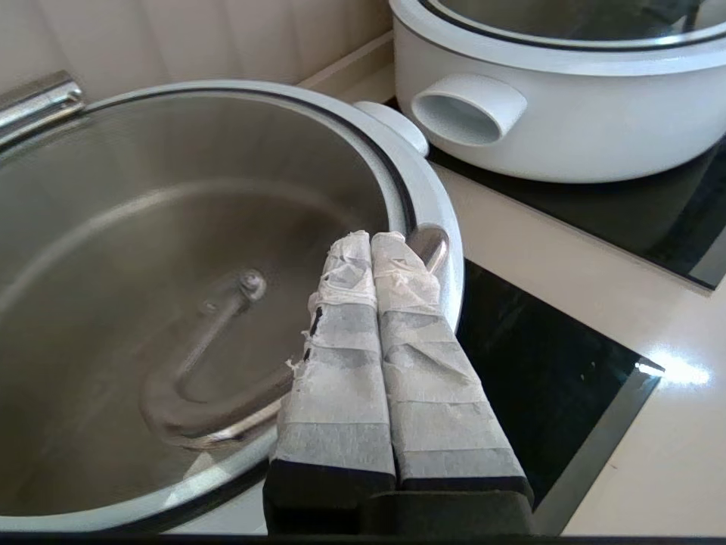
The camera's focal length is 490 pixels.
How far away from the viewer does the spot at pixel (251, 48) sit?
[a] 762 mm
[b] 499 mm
b

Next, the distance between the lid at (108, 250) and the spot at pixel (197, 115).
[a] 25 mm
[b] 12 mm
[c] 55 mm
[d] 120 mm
d

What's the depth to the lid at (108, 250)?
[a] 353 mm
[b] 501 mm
a

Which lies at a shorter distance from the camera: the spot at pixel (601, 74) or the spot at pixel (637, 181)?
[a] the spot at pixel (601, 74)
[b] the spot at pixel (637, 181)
a

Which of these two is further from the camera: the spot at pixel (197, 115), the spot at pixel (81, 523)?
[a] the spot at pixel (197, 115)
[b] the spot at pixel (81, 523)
a

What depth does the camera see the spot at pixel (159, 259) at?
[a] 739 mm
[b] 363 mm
b

